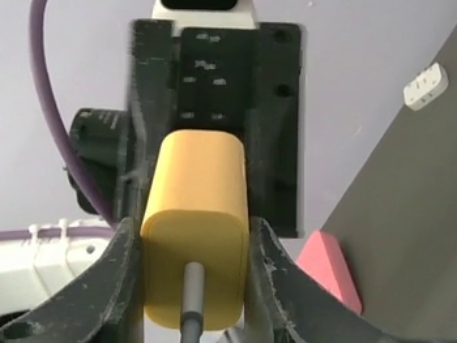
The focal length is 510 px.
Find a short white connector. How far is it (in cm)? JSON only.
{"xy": [428, 84], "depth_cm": 73.5}
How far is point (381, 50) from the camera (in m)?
0.844
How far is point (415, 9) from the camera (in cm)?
84.1
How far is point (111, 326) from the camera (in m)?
0.074
